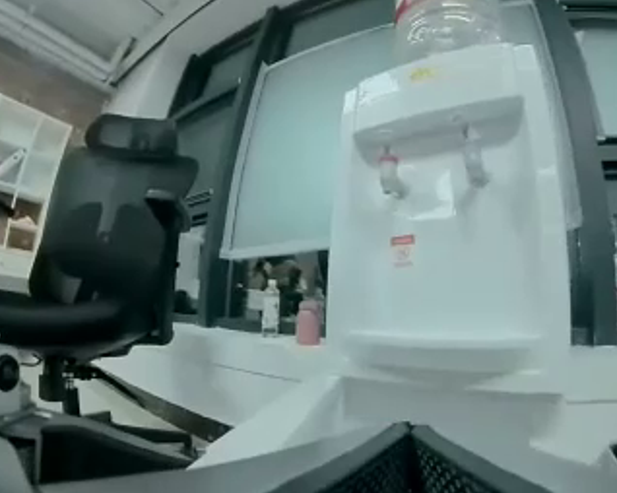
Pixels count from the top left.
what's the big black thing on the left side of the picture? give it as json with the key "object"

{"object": "office chair"}

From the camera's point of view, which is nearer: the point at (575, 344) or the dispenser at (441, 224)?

dispenser at (441, 224)

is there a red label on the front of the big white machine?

yes, there's a small red and white label below the taps.

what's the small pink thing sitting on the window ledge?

a pink bottle

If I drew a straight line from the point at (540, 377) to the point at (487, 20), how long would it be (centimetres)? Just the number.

59.3

